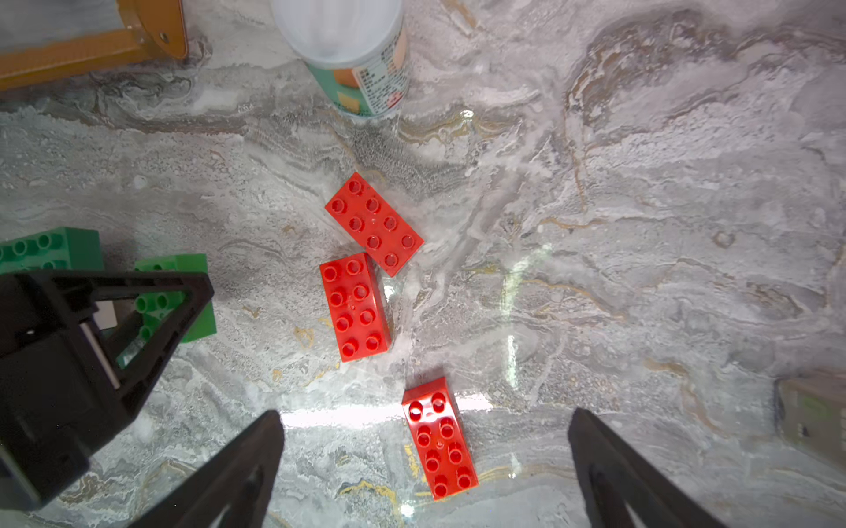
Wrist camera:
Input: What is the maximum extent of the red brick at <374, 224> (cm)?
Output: around 6.4 centimeters
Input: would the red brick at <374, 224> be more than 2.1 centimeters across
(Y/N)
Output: Y
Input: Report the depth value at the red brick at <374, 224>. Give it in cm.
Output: around 19.8 centimeters
